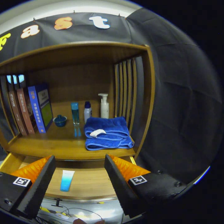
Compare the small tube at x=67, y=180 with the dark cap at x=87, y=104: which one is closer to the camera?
the small tube
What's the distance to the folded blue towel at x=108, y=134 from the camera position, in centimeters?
35.4 centimeters
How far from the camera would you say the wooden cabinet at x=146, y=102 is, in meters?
0.276 meters
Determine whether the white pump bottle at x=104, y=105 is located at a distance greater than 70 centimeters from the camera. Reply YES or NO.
NO
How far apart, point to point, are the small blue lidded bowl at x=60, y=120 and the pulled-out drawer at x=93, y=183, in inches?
14.8 inches
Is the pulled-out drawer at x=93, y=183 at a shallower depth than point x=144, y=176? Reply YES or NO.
NO
